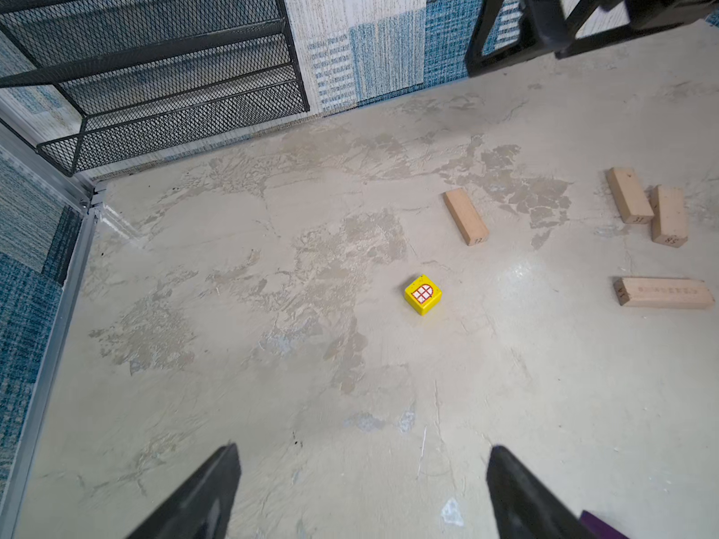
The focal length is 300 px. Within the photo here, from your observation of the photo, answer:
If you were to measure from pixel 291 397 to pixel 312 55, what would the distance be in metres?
0.475

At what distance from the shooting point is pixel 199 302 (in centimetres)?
37.2

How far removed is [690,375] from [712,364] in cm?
2.4

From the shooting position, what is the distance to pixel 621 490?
243 mm

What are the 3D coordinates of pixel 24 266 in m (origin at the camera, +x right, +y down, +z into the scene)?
(-0.464, -0.004, 0.423)

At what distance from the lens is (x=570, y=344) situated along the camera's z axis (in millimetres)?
299

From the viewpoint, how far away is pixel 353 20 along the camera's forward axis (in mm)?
458

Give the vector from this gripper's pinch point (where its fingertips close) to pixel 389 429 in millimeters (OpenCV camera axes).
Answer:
(27, 89, 187)

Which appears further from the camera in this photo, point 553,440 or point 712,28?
point 712,28

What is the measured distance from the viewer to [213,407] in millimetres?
311

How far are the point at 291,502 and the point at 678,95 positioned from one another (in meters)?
0.723

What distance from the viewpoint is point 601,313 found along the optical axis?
1.015 ft

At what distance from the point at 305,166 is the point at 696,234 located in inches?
19.69

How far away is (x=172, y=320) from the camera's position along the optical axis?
1.196 ft

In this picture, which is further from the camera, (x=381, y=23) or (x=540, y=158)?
(x=381, y=23)

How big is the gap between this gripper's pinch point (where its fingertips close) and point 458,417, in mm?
220

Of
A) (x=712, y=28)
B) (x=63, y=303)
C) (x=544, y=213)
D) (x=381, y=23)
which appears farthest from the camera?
(x=712, y=28)

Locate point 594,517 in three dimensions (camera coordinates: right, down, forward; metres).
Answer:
(0.180, 0.177, 0.235)

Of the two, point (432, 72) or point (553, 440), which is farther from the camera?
point (432, 72)

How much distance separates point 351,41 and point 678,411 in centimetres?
58.5

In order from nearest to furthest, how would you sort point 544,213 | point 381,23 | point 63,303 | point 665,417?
point 665,417, point 544,213, point 63,303, point 381,23

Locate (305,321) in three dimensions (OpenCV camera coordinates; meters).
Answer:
(-0.061, 0.054, 0.343)

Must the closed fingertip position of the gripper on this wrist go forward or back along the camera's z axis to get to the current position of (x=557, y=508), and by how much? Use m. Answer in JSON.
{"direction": "back", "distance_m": 0.030}

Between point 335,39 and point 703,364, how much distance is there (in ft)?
1.924

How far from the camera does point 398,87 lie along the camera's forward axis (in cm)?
55.4

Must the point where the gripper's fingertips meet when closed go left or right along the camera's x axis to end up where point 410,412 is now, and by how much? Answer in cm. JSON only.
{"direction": "right", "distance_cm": 4.8}

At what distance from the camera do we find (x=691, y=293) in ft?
0.969
